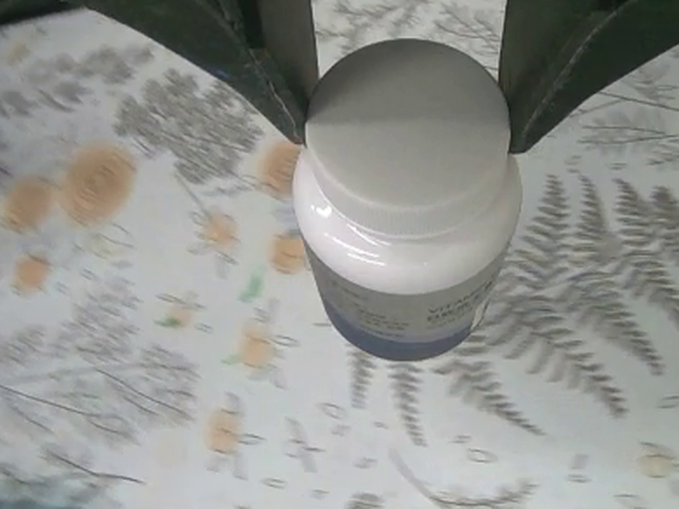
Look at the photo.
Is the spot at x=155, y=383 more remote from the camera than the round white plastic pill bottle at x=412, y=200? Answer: yes
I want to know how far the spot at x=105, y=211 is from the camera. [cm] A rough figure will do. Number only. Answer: 34
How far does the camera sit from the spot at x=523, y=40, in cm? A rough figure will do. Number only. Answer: 11
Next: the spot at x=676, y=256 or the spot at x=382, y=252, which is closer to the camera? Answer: spot at x=382, y=252
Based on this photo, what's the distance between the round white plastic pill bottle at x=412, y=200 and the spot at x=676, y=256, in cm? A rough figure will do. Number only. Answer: 15
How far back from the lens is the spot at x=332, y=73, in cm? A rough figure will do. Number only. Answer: 13
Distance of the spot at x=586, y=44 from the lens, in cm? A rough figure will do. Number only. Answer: 8
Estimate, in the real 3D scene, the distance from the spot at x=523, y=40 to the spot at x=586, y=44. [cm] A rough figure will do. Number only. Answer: 3
